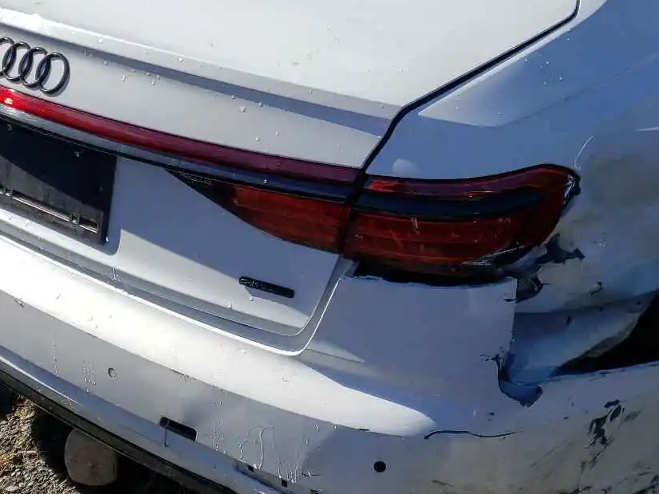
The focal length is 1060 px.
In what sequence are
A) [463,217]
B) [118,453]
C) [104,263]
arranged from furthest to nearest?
[118,453]
[104,263]
[463,217]

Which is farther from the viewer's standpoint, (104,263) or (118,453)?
(118,453)

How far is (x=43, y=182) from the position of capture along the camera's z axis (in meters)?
2.07

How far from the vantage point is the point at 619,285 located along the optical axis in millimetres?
1977

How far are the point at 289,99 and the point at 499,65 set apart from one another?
366 mm

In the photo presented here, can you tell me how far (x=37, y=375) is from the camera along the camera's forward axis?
7.18 feet

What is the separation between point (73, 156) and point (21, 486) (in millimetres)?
1101

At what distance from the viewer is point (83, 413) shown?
2.14 metres

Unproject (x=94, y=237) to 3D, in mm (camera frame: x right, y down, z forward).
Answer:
(-430, -20, 2015)

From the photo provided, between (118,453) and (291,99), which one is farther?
(118,453)

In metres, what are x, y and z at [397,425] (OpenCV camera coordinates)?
(0.11, 0.29, 1.75)

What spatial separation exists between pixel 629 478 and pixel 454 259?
0.65 meters

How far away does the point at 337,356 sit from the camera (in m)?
1.78

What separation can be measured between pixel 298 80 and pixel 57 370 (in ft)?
2.55

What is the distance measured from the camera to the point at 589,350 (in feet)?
6.45

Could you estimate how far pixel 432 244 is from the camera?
1.69 metres

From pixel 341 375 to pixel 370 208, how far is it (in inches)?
11.7

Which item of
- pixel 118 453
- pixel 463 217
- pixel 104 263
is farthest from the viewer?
pixel 118 453

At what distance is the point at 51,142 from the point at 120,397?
0.49 m

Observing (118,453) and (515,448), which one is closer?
(515,448)

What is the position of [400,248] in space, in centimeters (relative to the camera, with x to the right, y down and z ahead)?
(11, 0, 170)

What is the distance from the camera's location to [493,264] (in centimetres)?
172

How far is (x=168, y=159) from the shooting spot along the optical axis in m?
1.82
